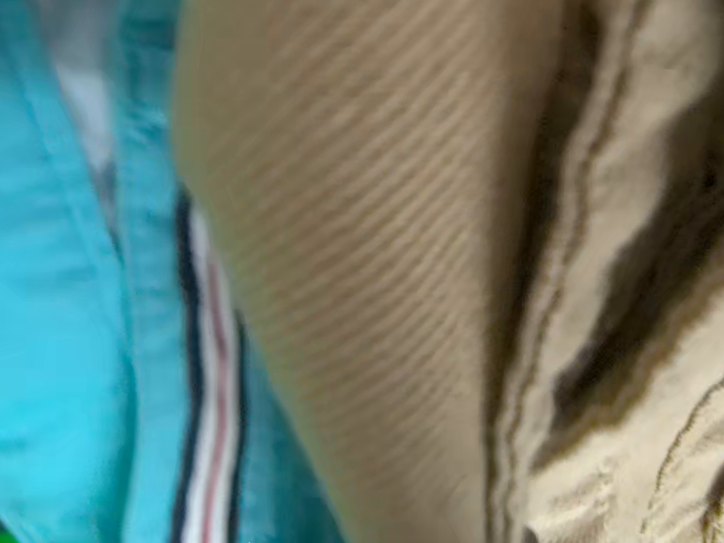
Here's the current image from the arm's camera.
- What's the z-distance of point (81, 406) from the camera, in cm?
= 14.1
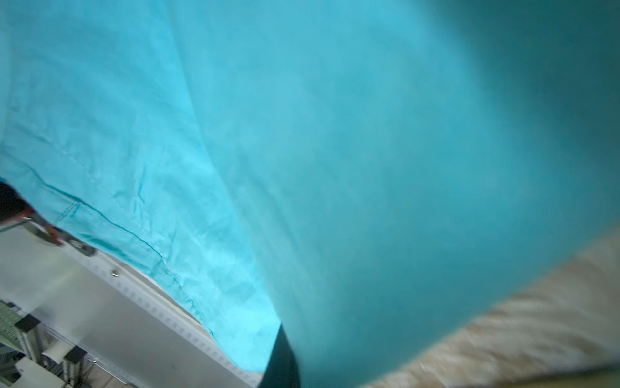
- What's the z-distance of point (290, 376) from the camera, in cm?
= 6.0
